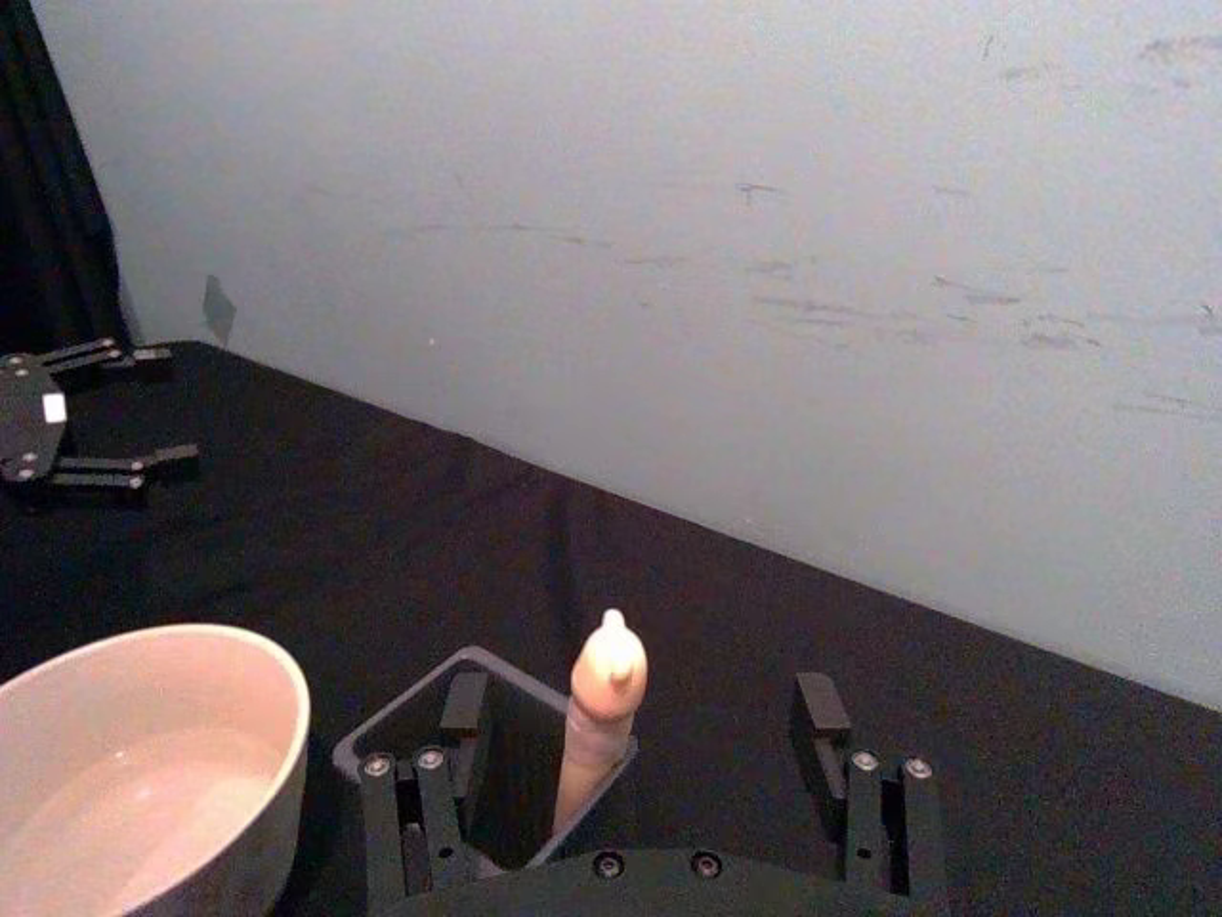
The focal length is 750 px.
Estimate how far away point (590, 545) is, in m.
0.483
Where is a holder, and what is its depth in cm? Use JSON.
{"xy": [411, 723], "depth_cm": 21.1}
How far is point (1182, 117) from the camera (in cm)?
29.2
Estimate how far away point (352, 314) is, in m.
0.662
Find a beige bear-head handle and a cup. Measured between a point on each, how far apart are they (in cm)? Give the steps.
Beige bear-head handle: pixel (606, 692), depth ≈ 16.7 cm
Cup: pixel (142, 767), depth ≈ 31.1 cm
Offset across the image ≈ 20.9 cm
Depth offset = 31.1 − 16.7 = 14.4 cm
Distance = √(offset across the image² + depth offset²) = √(20.9² + 14.4²) = 25.4 cm
